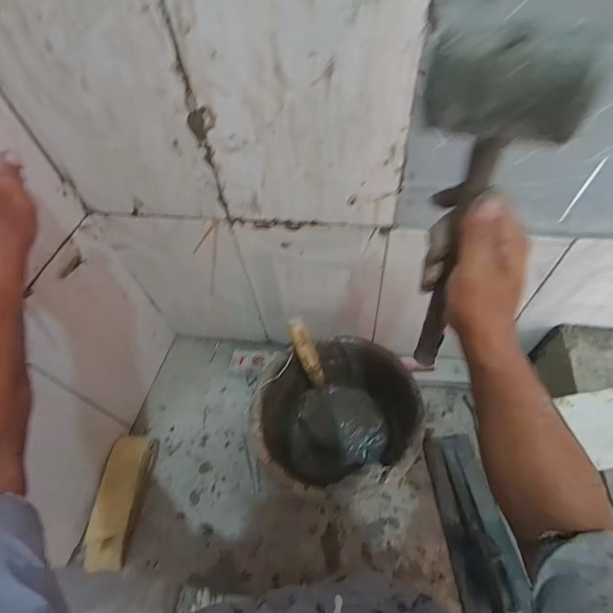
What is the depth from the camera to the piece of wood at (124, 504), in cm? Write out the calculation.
Edge pixels: (138, 435), (98, 572)
Real size across the view ≈ 28.0 cm
Size in pixels = √((138 - 98)² + (572 - 435)²) = 143 px
Focal length ≈ 350 px
Depth = focal length × real size / size in pixels = 350 × 28.0 / 143 = 68.5 cm
